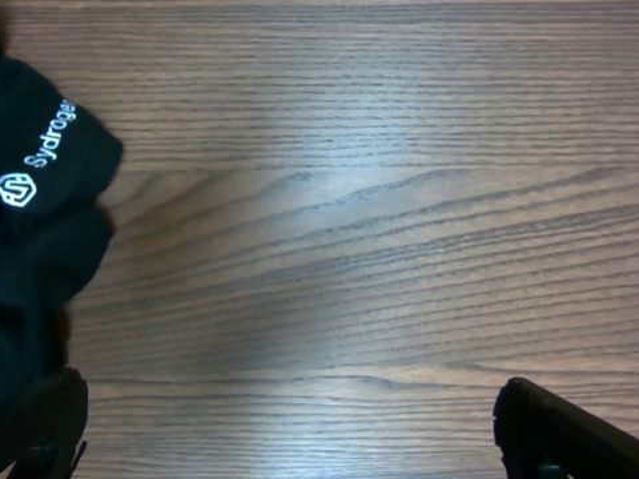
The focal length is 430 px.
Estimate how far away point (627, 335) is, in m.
0.273
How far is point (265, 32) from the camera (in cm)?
23.9
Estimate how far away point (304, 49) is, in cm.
24.1
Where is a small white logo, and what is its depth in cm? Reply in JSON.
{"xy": [16, 185], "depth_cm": 20.2}
